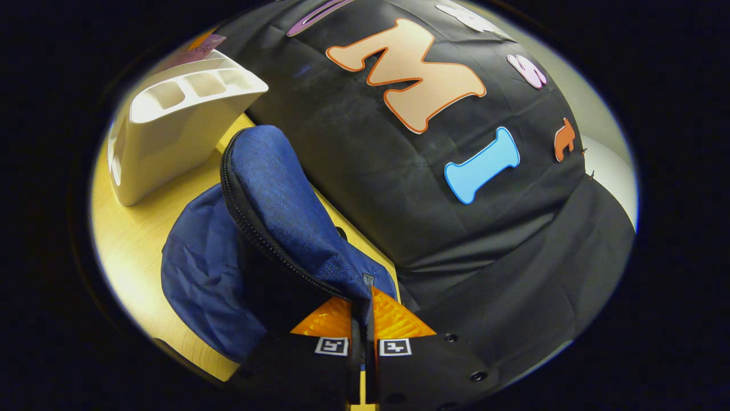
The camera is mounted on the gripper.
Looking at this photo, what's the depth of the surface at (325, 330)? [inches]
Looks like 2.9 inches.
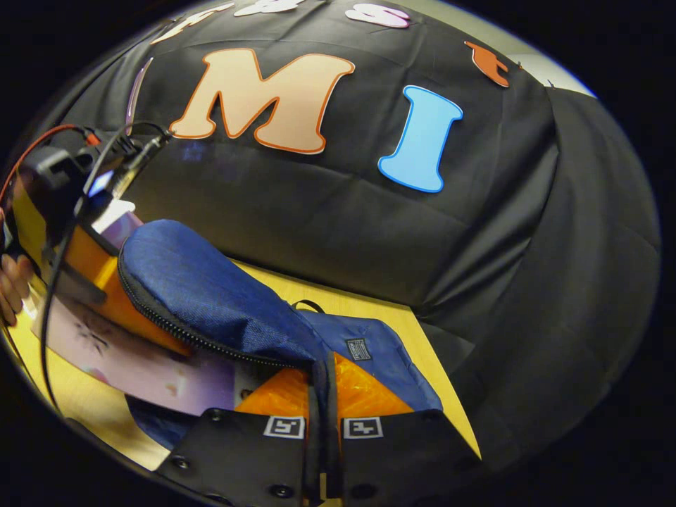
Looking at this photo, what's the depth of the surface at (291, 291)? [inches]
Looks like 19.7 inches.
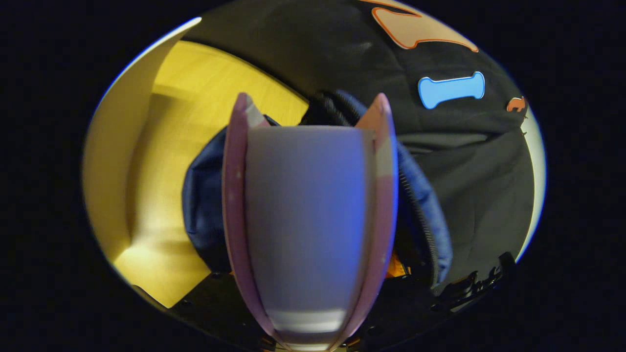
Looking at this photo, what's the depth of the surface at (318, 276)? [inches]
Looks like 2.4 inches.
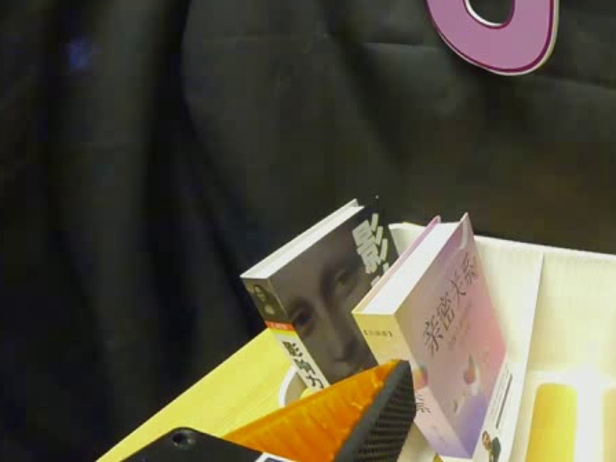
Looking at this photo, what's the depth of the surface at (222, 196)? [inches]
Looks like 30.7 inches.
